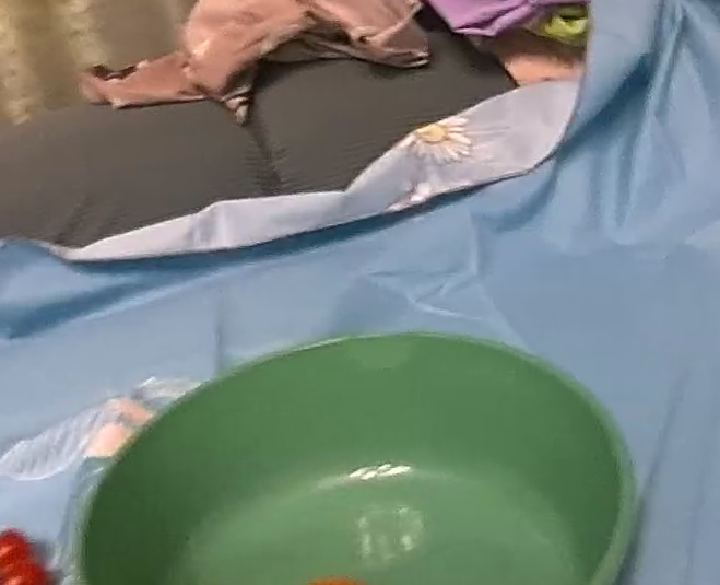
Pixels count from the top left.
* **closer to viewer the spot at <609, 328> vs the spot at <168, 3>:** The spot at <609, 328>
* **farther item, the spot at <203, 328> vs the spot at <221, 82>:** The spot at <221, 82>
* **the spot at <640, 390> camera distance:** 15 inches
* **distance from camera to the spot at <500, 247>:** 22 inches
